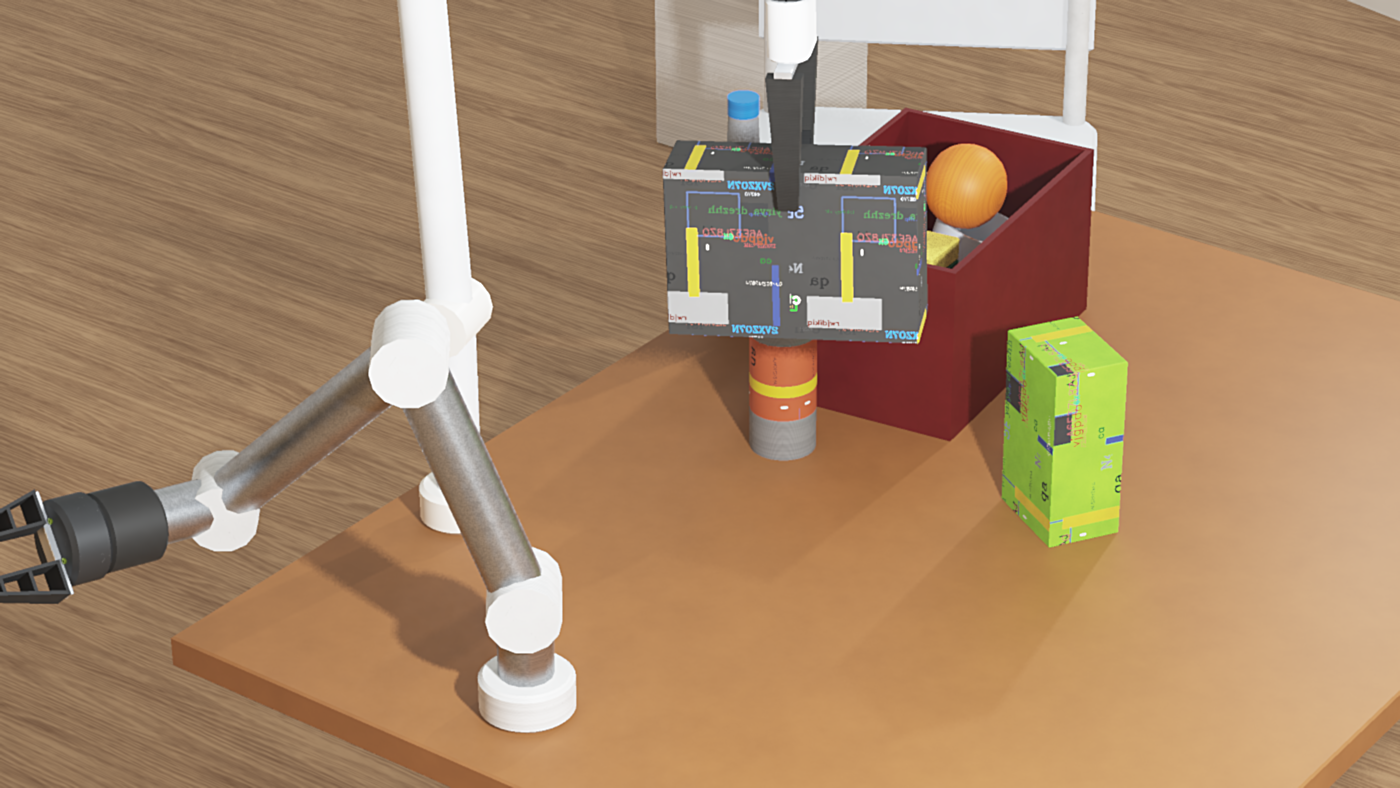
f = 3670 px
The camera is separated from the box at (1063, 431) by 3.11 metres.
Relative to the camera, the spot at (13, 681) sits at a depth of 4.36 metres.
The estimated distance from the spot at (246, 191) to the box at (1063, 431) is 2.66 metres.
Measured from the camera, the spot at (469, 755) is 2.89 metres away.
